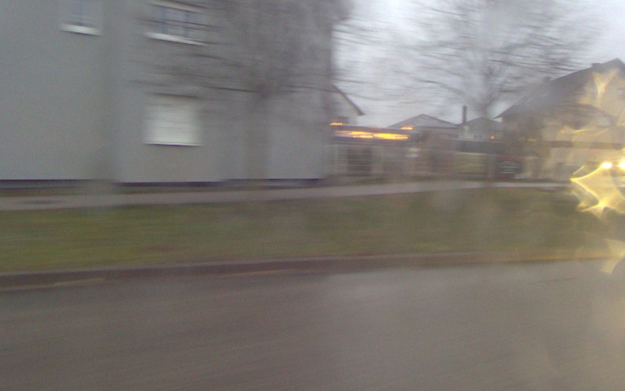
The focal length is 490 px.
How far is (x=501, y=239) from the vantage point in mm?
8330

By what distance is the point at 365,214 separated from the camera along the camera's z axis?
10158 millimetres

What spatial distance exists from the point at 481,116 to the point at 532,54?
8.29ft

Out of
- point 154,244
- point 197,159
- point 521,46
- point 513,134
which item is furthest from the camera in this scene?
point 513,134

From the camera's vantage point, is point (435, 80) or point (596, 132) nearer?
point (435, 80)

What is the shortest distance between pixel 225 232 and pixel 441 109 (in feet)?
25.7

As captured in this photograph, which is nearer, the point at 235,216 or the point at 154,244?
the point at 154,244

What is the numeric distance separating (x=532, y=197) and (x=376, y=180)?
6021mm

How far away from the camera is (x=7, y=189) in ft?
42.0

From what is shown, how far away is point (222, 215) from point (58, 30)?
8060 mm

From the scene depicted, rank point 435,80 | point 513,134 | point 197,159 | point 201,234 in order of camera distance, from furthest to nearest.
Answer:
point 513,134, point 197,159, point 435,80, point 201,234

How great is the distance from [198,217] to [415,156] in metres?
12.1

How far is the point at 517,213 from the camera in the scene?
10972 mm

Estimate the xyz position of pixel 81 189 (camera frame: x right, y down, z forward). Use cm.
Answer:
(-622, -17, 1352)

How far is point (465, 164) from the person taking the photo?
20.8 metres

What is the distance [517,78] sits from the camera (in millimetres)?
12385

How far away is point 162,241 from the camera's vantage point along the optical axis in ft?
24.9

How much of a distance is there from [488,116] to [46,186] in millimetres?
12266

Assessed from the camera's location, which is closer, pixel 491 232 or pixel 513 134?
pixel 491 232

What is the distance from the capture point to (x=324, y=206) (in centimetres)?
1096

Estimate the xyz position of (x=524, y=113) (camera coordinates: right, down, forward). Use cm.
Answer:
(582, -216, 1330)

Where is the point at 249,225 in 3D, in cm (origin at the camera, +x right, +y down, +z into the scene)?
(-109, 50, 864)

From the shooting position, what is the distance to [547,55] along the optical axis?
12.8 meters
